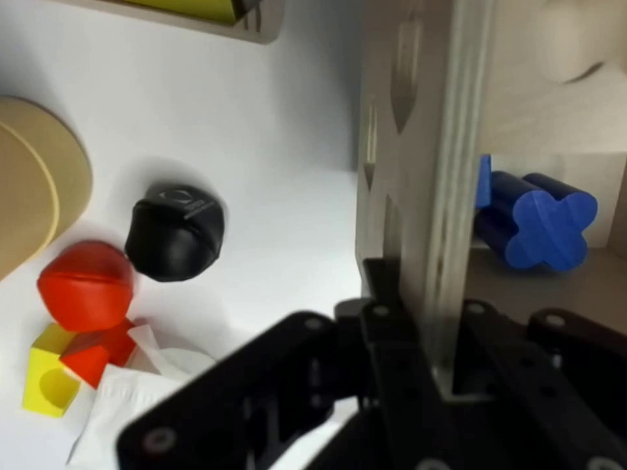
Is the blue flower-shaped block less than 10cm out from the lens?
No.
Compute the depth of the point at (127, 220) in camera coordinates. Roughly is fine.
32cm.
